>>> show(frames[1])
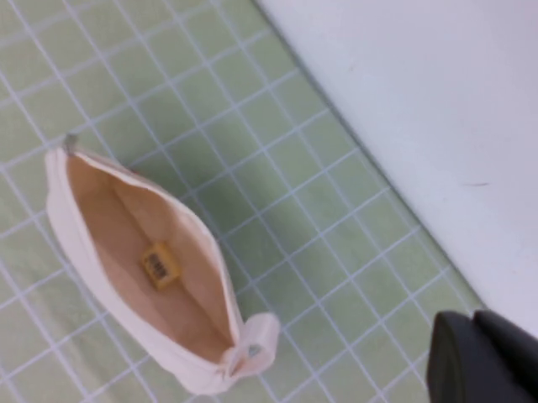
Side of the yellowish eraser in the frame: left.
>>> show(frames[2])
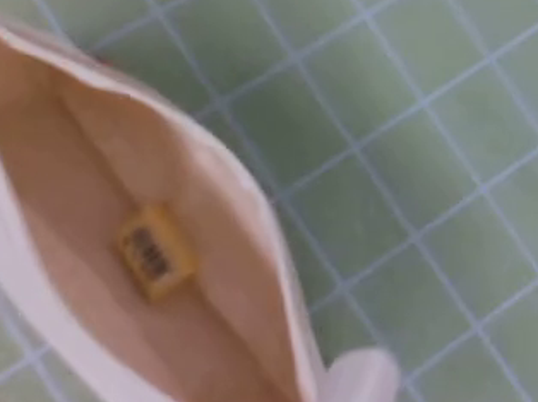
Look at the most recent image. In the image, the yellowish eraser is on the left.
